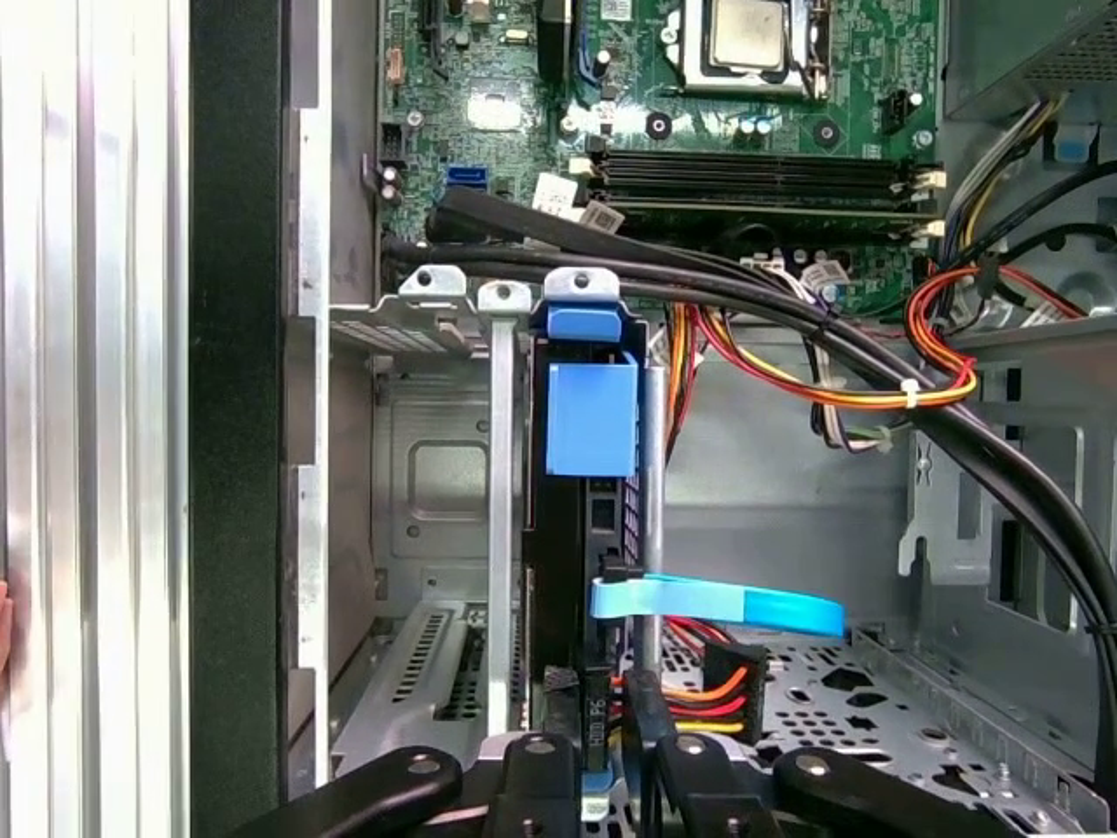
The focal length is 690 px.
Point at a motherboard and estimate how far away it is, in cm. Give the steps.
Pixel: (739, 130)
Edges: (381, 156), (934, 156)
Size in the image = 934 − 381 = 553 px
Real size ≈ 24.2 cm
Distance = focal length × real size ÷ size in the image = 690 × 24.2 ÷ 553 = 30.2 cm
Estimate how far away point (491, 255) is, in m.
0.234
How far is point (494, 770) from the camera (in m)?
0.110
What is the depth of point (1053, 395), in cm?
23.6
